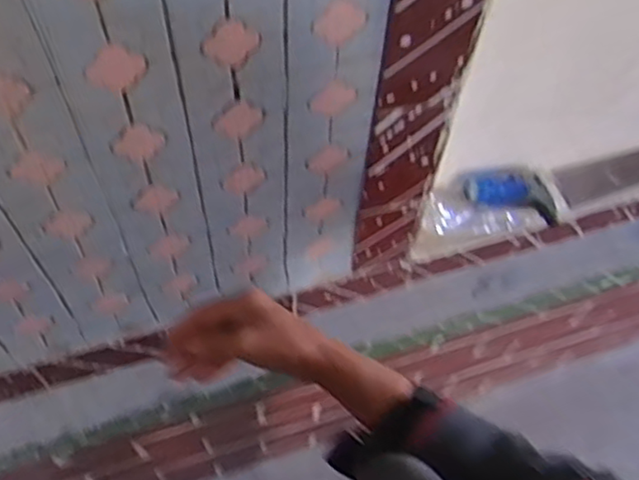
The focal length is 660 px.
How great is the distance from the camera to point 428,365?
1226mm

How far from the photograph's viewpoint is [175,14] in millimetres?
411

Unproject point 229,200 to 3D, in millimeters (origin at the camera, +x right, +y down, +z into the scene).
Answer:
(-81, -36, 598)

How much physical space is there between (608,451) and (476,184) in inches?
43.46

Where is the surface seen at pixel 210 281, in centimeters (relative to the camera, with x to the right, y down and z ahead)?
(-11.6, 4.4, 70.2)

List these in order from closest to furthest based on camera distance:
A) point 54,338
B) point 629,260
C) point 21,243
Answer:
point 21,243 < point 54,338 < point 629,260

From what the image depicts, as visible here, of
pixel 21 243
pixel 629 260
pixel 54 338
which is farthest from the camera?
pixel 629 260

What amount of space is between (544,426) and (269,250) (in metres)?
1.159

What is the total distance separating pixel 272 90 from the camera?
498mm

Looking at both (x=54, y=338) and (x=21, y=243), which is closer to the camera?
(x=21, y=243)

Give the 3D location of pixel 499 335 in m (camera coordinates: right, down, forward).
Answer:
(0.326, 0.172, 1.214)

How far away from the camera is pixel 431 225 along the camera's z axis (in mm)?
762

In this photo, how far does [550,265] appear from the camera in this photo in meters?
0.916

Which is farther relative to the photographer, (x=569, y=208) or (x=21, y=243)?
(x=569, y=208)

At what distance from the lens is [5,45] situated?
1.265ft

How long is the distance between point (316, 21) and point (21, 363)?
480mm

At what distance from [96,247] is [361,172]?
251 millimetres

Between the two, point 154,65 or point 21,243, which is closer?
point 154,65

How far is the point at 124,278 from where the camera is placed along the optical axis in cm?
64.9

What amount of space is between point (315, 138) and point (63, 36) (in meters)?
0.229

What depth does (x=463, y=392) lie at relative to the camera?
1526mm

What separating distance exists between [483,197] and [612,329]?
0.885 metres

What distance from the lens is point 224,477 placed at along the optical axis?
1.420 m
